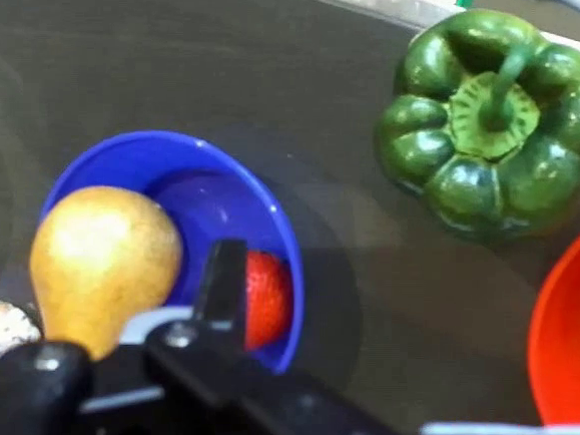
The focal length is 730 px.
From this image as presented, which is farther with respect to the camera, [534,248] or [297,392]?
[534,248]

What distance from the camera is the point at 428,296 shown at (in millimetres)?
337

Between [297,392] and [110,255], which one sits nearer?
[297,392]

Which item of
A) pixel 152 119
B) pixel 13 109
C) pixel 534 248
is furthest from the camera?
pixel 13 109

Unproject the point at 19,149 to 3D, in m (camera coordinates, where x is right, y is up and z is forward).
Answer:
(-0.148, 0.037, 0.408)

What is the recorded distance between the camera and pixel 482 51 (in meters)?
0.24

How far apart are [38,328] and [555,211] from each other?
1.003 feet

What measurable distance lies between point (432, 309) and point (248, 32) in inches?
6.10

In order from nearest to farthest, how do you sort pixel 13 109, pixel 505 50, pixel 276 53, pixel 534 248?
pixel 505 50 → pixel 534 248 → pixel 276 53 → pixel 13 109

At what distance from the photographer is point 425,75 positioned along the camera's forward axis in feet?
0.80

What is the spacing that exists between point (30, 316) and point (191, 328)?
339 millimetres

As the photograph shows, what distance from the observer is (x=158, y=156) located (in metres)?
0.35

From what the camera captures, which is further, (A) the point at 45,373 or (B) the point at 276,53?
(B) the point at 276,53

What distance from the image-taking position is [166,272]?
0.34 metres

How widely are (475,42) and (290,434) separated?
183mm

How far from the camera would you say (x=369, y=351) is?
0.35 m

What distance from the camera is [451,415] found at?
13.53 inches

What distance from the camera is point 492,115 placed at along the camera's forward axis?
0.24 meters

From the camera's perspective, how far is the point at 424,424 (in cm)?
34.9

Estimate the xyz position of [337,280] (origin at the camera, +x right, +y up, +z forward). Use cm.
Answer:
(2.3, -3.0, 35.2)

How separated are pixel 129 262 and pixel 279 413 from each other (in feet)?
0.79

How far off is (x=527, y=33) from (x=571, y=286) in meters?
0.10

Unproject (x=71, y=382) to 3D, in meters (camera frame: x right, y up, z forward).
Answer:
(-0.031, -0.023, 0.106)
